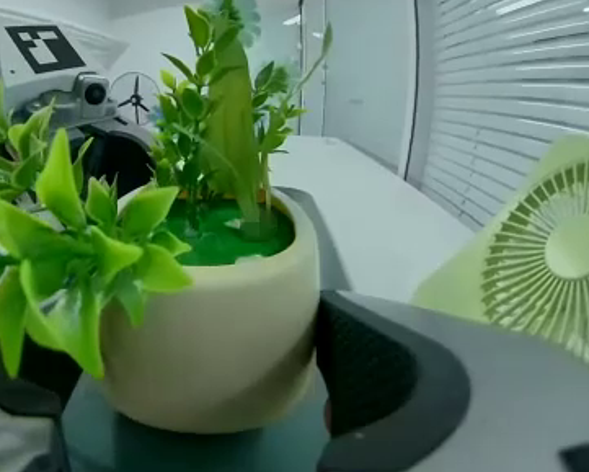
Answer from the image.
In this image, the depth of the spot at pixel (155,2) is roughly 2193 mm.
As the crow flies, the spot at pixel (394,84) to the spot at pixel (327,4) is 1007 mm.
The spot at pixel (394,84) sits 587 mm from the camera.
